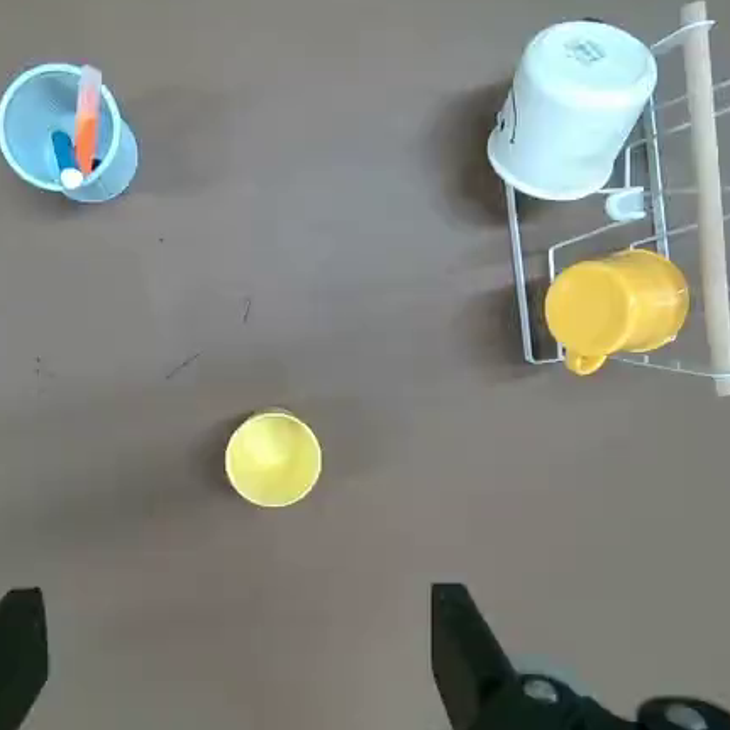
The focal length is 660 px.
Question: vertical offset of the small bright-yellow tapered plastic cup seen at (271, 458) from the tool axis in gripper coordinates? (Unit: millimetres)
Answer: 80 millimetres down

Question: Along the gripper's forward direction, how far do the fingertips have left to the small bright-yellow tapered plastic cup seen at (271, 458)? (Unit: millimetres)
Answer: 409 millimetres

